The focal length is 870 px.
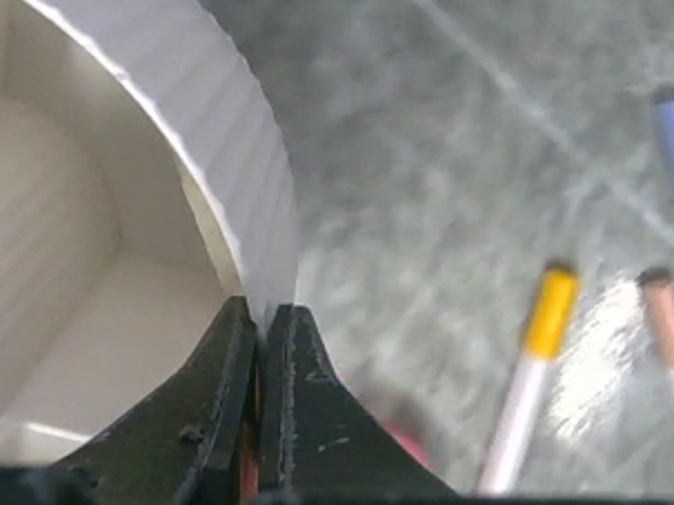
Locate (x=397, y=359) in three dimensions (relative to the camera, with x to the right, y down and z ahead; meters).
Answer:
(0.022, 0.039, 0.326)

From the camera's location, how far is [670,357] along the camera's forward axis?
12.10 inches

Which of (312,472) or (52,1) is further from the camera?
(52,1)

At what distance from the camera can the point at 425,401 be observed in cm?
32.8

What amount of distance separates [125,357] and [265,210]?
51mm

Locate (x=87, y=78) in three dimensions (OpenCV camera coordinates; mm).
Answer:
(-56, -39, 192)

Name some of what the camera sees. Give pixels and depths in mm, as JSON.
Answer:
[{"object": "white round tub", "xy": [212, 147], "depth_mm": 137}]

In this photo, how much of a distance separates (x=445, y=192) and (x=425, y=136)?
0.069ft

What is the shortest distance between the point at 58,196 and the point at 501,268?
17.5cm

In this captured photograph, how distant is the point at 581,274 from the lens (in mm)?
311

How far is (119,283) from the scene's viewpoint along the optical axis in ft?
0.660

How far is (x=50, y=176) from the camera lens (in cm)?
18.5

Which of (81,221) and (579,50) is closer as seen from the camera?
(81,221)

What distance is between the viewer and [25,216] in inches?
6.82

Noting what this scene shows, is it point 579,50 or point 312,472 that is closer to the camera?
point 312,472

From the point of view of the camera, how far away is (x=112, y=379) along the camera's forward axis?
0.569 feet

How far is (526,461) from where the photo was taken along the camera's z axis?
32.9cm

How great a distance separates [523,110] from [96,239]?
163mm
